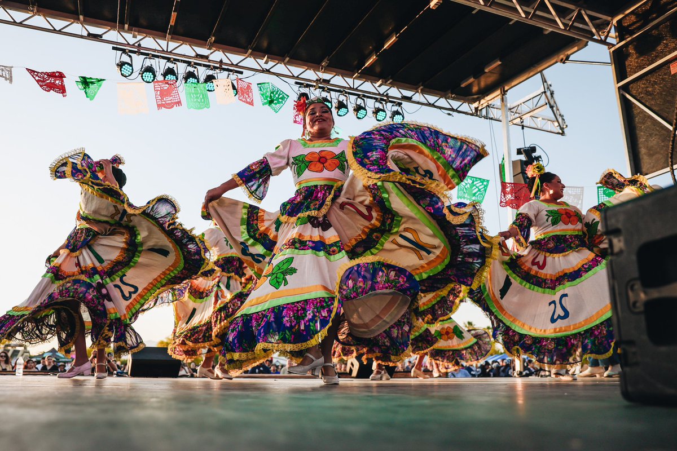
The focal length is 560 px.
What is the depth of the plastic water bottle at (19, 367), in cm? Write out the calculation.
Endpoints: (20, 356), (18, 376)
True size ≈ 26.9 cm
Apparent size = √((20 - 18)² + (376 - 356)²) = 20 px
Distance from the camera = focal length · true size / apparent size = 560 · 26.9 / 20 = 753.2 cm
